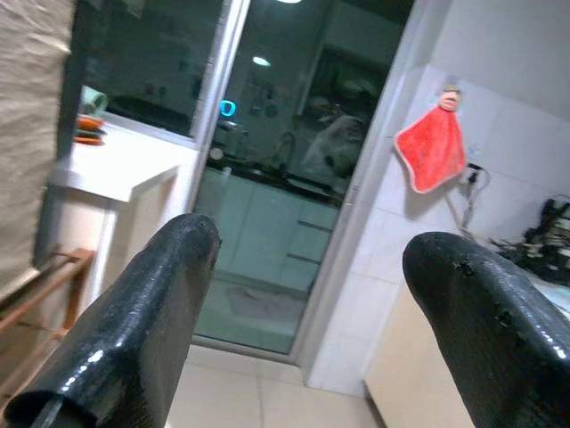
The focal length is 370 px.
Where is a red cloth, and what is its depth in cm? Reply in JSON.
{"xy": [430, 146], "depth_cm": 111.7}
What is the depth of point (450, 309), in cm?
8.2
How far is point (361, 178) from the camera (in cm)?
129.2
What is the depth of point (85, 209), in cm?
68.3
